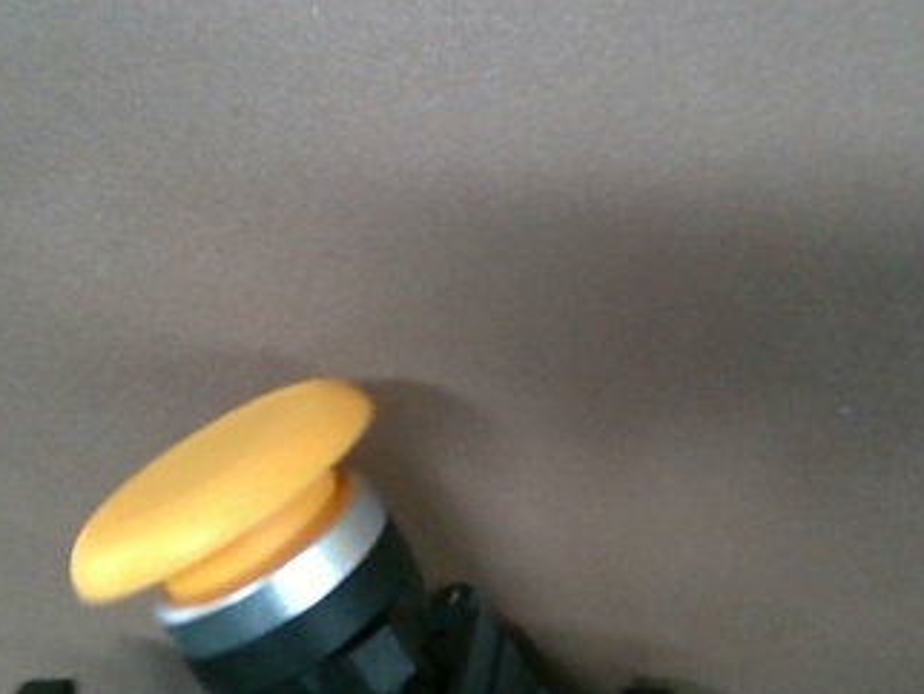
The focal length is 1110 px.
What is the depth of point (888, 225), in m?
0.13
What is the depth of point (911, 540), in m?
0.14
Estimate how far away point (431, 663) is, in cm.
12.7
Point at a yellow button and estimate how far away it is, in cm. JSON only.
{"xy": [245, 491], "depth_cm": 11.6}
